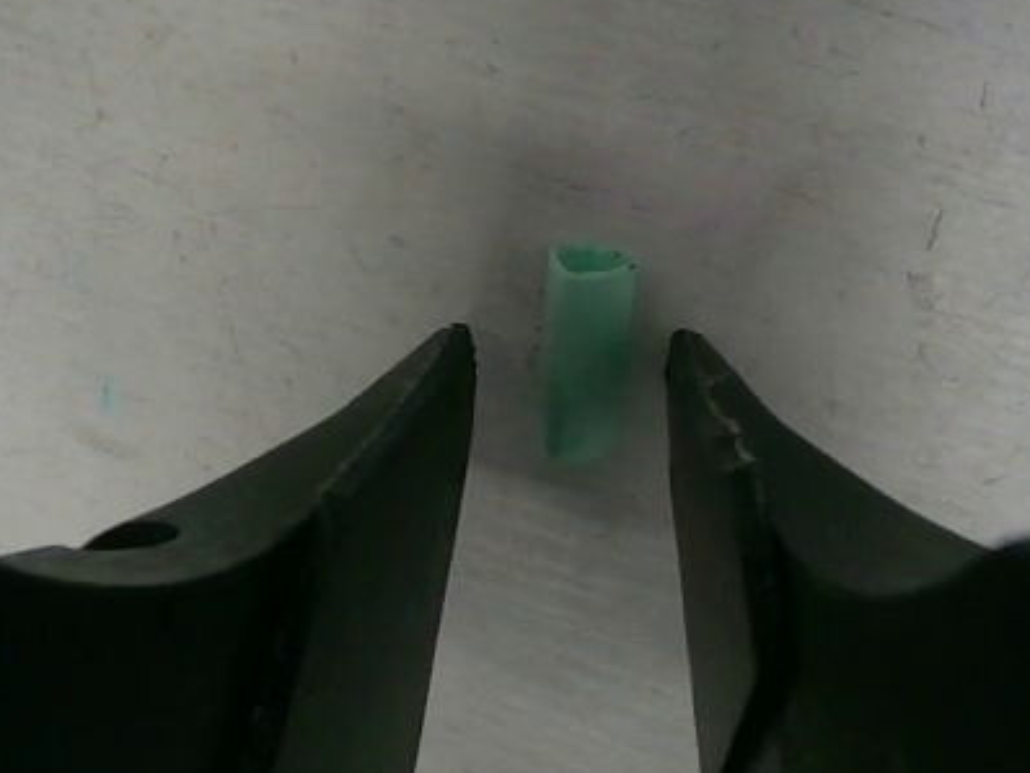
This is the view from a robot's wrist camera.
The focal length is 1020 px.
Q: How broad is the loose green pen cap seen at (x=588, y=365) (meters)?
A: 0.012m
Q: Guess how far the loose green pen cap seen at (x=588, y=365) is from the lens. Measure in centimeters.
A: 14.6cm
